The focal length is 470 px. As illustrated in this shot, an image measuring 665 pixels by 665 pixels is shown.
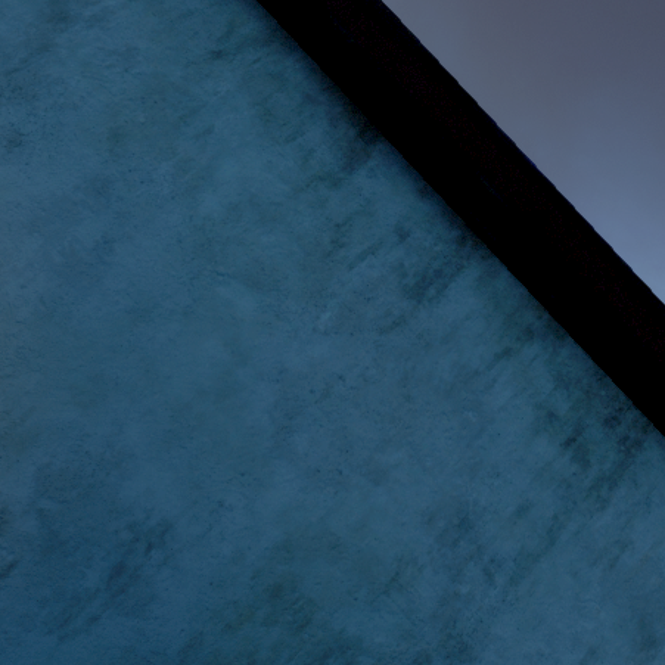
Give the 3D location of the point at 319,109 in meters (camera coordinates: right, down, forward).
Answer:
(-0.03, -0.68, 1.50)

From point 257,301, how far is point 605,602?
1.34 meters

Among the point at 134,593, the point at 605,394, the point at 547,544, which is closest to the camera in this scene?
the point at 134,593

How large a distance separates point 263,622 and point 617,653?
102cm

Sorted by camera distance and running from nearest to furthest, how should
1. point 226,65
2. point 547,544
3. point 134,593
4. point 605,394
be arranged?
point 134,593 < point 547,544 < point 605,394 < point 226,65

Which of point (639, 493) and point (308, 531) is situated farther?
point (639, 493)

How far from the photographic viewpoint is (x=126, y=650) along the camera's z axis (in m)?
1.18

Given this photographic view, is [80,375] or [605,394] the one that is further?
[605,394]

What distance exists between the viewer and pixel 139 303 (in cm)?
134

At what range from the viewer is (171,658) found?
46.5 inches

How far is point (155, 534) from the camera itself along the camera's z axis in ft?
4.05

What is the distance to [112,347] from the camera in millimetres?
1317

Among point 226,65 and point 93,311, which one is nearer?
point 93,311

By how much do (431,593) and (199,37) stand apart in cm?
176

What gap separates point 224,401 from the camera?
4.30 ft

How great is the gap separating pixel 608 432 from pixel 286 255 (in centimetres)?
112

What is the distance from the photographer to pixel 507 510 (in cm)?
131

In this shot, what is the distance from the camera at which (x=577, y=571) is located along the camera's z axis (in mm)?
1289

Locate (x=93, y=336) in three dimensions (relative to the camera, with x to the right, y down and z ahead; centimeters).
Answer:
(-62, 2, 132)

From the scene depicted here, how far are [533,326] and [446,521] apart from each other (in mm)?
647

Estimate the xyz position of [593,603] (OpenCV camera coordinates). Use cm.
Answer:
(76, 79, 127)

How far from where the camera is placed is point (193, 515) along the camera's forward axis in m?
1.25

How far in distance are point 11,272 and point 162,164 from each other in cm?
49
